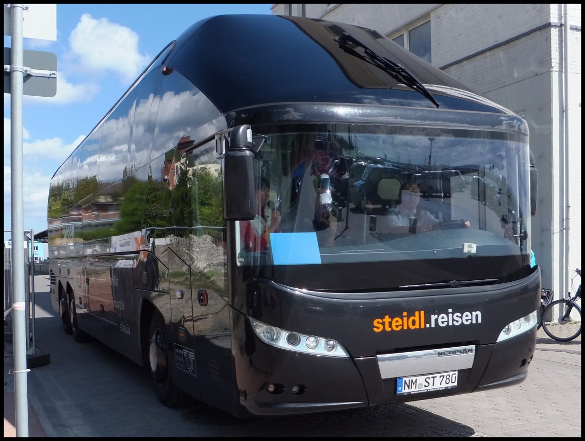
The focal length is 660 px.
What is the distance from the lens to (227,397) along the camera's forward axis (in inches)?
201

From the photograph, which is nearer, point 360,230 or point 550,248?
point 360,230

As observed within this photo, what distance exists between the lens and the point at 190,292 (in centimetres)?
582

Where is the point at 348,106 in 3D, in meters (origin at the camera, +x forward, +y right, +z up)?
(4.98, 0.42, 0.86)

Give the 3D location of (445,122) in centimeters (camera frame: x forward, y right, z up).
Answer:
(525, 122, 78)

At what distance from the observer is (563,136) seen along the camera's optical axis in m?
12.3

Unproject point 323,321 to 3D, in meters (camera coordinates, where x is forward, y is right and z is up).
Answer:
(4.67, 0.22, -0.71)

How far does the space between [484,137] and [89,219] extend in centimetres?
698

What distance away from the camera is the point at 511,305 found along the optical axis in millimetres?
5234

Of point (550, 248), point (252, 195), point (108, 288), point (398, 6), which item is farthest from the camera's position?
point (398, 6)

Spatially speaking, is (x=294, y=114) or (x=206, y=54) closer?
(x=294, y=114)

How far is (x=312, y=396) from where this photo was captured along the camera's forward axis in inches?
187

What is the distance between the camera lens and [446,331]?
16.4 ft

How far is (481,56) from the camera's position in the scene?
13.9m

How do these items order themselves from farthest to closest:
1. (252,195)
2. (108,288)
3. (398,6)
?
1. (398,6)
2. (108,288)
3. (252,195)

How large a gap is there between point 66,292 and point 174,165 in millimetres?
7791

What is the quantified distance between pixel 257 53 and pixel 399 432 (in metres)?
3.47

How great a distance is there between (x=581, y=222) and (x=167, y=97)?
873 cm

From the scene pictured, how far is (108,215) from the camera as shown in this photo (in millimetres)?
9078

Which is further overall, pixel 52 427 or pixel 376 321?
pixel 52 427

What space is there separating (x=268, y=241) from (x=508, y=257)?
2.03 m

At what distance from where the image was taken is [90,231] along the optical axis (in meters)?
10.3

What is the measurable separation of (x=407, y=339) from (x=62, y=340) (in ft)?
31.0
